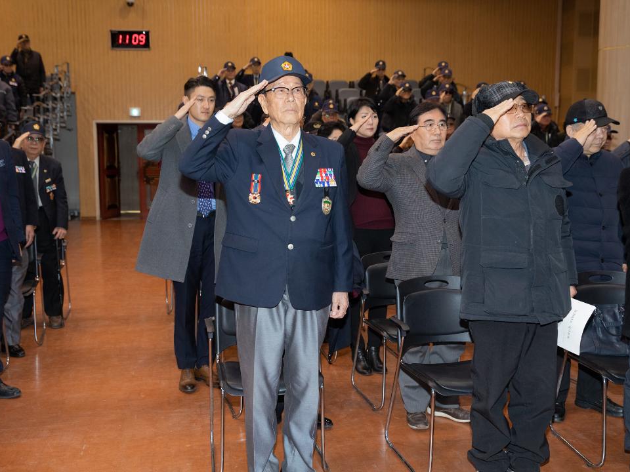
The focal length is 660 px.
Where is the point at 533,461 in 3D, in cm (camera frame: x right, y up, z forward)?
(90, -93, 273)

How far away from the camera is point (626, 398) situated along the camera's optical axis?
3.12 metres

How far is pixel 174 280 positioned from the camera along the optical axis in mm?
4012

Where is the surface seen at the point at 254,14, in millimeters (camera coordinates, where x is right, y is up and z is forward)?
(-1379, 5046, 15046)

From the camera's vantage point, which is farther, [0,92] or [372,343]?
[0,92]

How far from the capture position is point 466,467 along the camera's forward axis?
3.23m

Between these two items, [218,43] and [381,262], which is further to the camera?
[218,43]

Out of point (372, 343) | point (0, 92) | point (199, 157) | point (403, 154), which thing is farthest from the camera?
point (0, 92)

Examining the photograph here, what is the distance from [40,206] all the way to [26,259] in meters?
0.58

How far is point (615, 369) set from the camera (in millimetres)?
3214

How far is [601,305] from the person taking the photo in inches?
137

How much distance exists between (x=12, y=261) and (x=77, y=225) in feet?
32.3

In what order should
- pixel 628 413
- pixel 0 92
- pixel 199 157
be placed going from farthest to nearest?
pixel 0 92
pixel 628 413
pixel 199 157

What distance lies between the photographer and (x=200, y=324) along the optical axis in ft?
13.9

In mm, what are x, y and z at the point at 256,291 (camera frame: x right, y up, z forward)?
(-231, -221, 2638)

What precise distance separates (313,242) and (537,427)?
1.19m

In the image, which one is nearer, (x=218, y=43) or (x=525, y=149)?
(x=525, y=149)

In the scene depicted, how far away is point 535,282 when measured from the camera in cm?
263

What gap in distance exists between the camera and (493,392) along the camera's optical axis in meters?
2.69

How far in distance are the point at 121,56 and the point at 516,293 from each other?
13.8 m

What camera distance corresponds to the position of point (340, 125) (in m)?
5.23

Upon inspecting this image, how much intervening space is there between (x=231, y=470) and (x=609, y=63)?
9473 millimetres

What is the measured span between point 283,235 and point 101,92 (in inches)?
525
